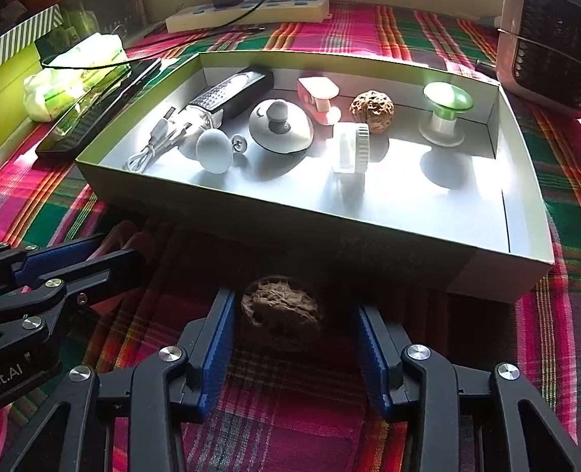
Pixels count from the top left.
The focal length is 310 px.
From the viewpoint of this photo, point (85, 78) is 27.4 cm away.
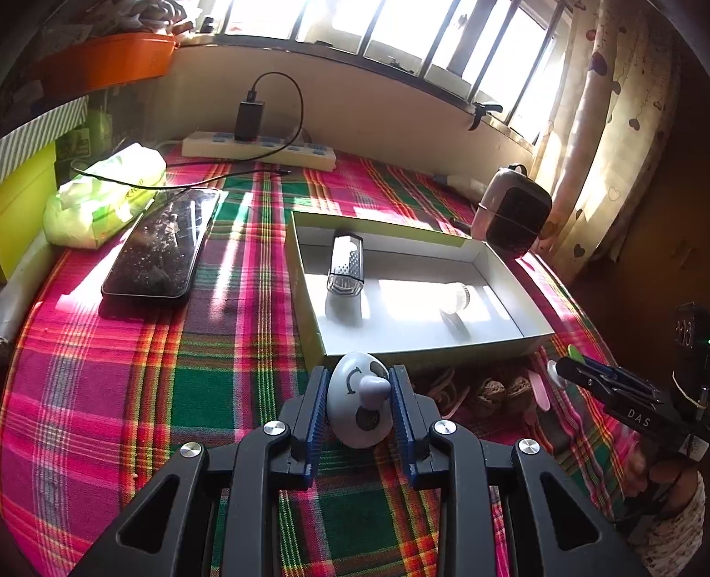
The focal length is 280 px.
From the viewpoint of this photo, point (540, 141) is 50.4 cm away.
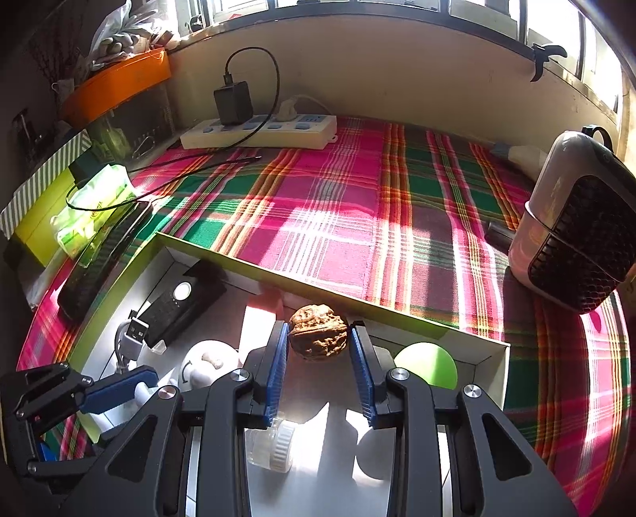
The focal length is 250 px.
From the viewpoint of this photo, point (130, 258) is 19.5 cm away.
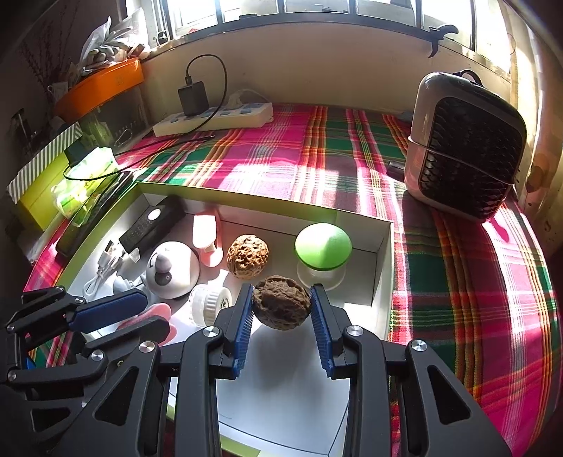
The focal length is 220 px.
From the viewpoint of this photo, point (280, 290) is 10.3 cm away.
